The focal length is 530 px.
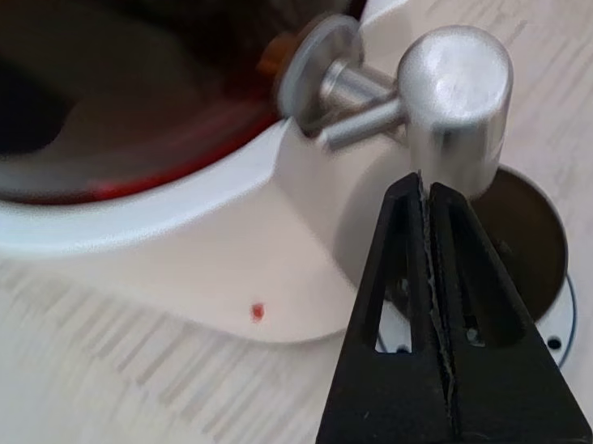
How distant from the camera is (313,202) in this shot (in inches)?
7.34

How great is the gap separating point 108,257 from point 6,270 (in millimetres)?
340

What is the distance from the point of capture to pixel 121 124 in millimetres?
142

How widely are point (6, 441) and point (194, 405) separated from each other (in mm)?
139

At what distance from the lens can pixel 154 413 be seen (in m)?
0.380

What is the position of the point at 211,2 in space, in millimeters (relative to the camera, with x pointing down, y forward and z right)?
(-52, 127, -19)

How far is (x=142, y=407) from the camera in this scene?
1.259ft

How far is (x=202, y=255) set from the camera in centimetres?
17.8

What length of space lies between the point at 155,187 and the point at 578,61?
362 millimetres

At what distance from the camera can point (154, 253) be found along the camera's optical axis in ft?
0.543

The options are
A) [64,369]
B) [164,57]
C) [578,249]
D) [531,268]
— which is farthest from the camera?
[64,369]

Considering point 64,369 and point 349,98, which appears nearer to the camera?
point 349,98

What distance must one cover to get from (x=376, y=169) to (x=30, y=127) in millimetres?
128

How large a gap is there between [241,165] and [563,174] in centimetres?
29.5

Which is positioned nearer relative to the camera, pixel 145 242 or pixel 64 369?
pixel 145 242

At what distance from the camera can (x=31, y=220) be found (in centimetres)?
16.1

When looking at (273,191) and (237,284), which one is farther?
(237,284)

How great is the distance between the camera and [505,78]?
0.318 feet

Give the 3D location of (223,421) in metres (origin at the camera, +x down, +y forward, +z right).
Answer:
(0.134, 0.365, -0.047)

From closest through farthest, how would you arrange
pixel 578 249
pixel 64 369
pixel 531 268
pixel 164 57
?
1. pixel 164 57
2. pixel 531 268
3. pixel 578 249
4. pixel 64 369

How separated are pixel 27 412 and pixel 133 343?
0.287ft

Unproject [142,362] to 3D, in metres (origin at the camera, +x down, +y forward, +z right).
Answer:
(0.100, 0.395, -0.107)

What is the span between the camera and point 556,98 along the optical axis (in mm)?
379
